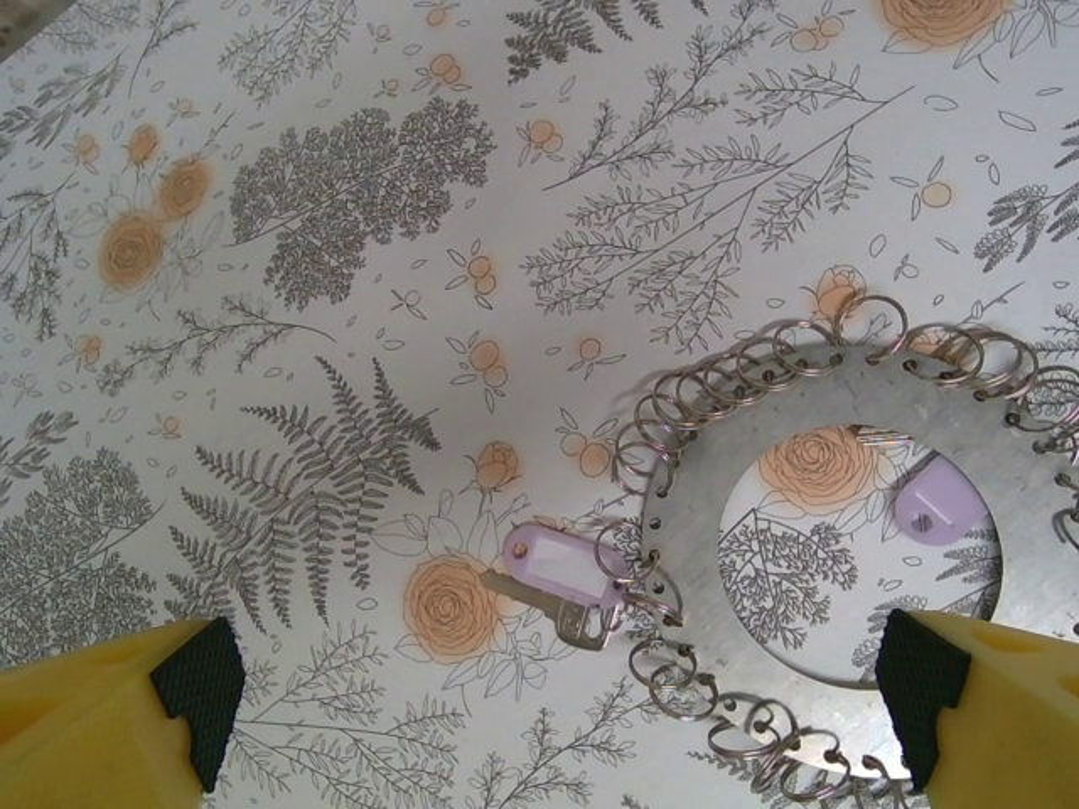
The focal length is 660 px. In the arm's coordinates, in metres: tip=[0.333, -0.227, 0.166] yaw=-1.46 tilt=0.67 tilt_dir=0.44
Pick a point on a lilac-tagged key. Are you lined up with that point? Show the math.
Lilac-tagged key: pixel (563, 575)
Going straight down, the gripper lands at: (659, 571)
Error right in the image ≈ -0.035 m
Error up in the image ≈ -0.001 m
Image right, in the arm's axes = (cos(yaw), sin(yaw)) = (cos(-1.46), sin(-1.46)) = (0.111, -0.994)
Image up, in the arm's axes = (-sin(yaw), cos(yaw)) = (0.994, 0.111)
Move = error right × image right + error up × image up = -0.035 × (0.111, -0.994) + (-0.001) × (0.994, 0.111) = (-0.005, 0.035) m
New position = tip + move = (0.333, -0.227) + (-0.005, 0.035) = (0.328, -0.192) m
Length of the move = √((-0.005)² + 0.035²) = 0.035 m
Lined up (within 0.02 m)? 0.035 ≥ 0.02, so no
